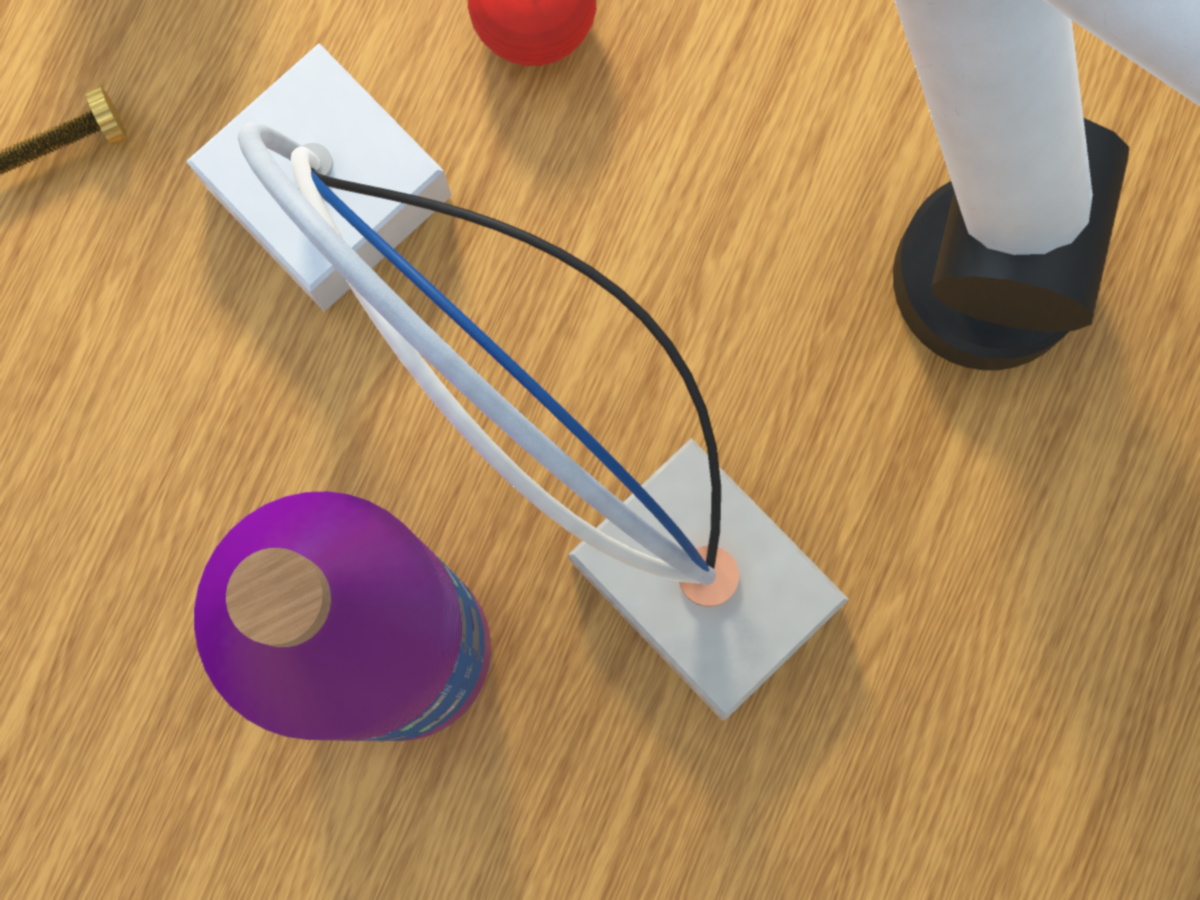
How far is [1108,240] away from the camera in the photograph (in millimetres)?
767

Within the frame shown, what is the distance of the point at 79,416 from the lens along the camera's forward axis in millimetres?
878

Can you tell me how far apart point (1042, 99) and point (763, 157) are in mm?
293

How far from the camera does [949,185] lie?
0.86 metres

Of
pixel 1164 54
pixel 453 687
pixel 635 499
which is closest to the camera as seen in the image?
pixel 1164 54

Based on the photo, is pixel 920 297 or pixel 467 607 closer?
pixel 467 607

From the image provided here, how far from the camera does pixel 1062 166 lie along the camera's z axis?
0.67m

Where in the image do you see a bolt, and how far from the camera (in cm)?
(68,132), 88.2 cm

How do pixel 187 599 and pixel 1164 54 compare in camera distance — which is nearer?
pixel 1164 54

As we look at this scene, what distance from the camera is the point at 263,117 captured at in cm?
85.7

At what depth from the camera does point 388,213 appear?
848 millimetres

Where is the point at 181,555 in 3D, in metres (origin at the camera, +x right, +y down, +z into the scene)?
(-0.204, 0.051, 0.866)

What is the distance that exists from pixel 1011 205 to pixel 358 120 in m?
0.33

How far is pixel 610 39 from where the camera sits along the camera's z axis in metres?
0.91

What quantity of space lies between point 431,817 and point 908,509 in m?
0.27

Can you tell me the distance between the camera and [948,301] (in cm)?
79.9

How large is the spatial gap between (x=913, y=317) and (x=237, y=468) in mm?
338

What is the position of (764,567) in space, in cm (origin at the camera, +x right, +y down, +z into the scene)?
(7.7, 5.5, 82.8)
